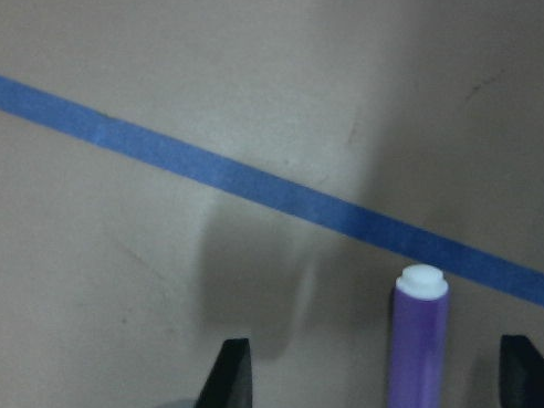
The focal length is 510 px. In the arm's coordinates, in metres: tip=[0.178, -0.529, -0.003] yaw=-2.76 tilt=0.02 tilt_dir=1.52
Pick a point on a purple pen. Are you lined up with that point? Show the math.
Purple pen: at (418, 359)
Going straight down, the gripper lands at: (372, 348)
Error right in the image ~ 0.014 m
Error up in the image ~ 0.000 m
Image right, in the arm's axes = (cos(yaw), sin(yaw)) = (cos(-2.76), sin(-2.76)) = (-0.928, -0.372)
Image up, in the arm's axes = (-sin(yaw), cos(yaw)) = (0.372, -0.928)
Move = error right * image right + error up * image up = 0.014 * (-0.928, -0.372) + 0.000 * (0.372, -0.928) = (-0.013, -0.005) m
Goal = tip + move = (0.178, -0.529) + (-0.013, -0.005) = (0.165, -0.534) m
Distance to move = sqrt((-0.013)**2 + (-0.005)**2) = 0.014 m
Lined up (within 0.02 m)? 0.014 < 0.02, so yes
